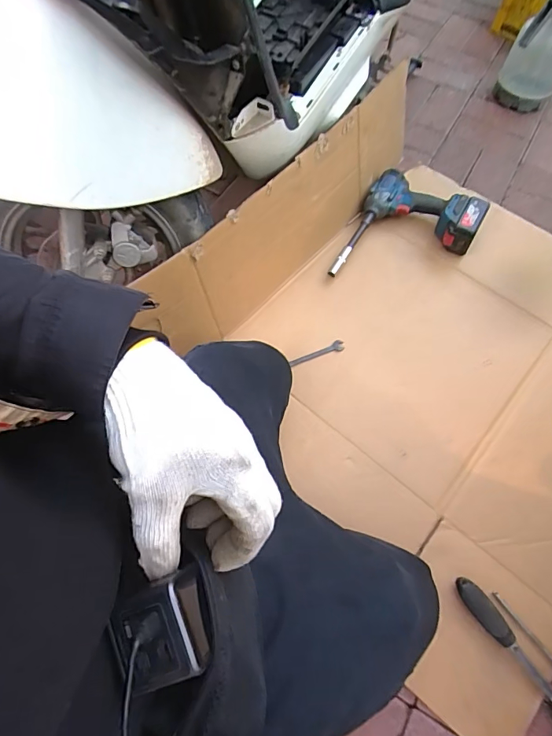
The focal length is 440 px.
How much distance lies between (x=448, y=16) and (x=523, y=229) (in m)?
0.913

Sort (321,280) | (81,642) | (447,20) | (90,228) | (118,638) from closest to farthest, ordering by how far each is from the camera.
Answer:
1. (81,642)
2. (118,638)
3. (90,228)
4. (321,280)
5. (447,20)

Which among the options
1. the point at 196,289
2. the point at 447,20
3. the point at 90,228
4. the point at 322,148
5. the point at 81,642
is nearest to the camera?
the point at 81,642

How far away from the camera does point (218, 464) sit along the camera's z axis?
26.9 cm

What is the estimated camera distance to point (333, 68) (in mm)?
778

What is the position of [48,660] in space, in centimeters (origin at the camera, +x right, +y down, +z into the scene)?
(-10.9, 14.0, 20.9)

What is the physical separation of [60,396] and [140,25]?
387 mm

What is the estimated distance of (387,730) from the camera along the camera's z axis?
61.0cm

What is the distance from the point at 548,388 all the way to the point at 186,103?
0.773m

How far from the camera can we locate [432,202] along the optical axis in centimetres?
97.0

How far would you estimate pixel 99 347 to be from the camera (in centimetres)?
25.4

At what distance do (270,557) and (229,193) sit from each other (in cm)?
89.6

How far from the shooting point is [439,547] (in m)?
0.699

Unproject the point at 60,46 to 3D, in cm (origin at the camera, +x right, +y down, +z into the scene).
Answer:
(-22.9, -34.3, 46.7)

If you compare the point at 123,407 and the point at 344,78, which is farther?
the point at 344,78

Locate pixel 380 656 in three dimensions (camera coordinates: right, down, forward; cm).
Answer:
(10.8, 29.8, 45.3)

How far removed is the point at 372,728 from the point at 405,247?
0.870 m

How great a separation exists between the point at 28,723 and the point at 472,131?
4.685 ft

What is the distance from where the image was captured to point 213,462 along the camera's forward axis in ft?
0.877

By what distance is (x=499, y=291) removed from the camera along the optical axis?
0.927 meters

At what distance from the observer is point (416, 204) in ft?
3.214

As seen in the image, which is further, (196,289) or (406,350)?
(406,350)

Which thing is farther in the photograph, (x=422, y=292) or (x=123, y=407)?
(x=422, y=292)
